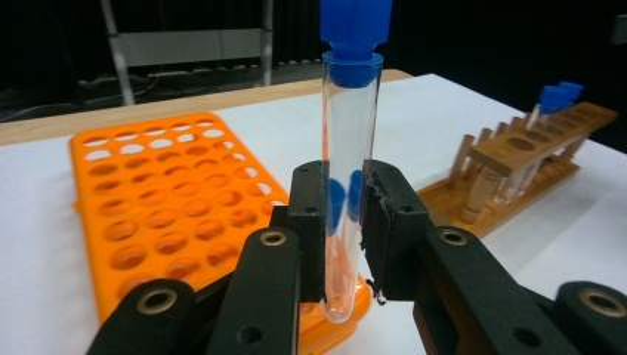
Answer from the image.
What distance separates the surface at (25, 51) from the surface at (561, 68)? Measure in cm. Roughly is fine. Just the number. 197
How far from the camera would you say the blue cap located at (355, 30) is? Measure in cm. Roughly is fine. Just the number. 6
Give an estimate of the distance between the orange rack located at (163, 193) and the blue cap located at (355, 30). Measure in cm. Roughly is fine. Just the number. 20
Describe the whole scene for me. A black gripper is holding a clear test tube with a blue cap upright over a white tabletop. An orange plastic rack with rows of holes is on the left, and a wooden rack holding more blue-capped tubes is on the right. The background is mostly dark.
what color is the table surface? The table surface is white.
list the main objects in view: gripper, capped test tubes, plastic rack, wooden rack, table
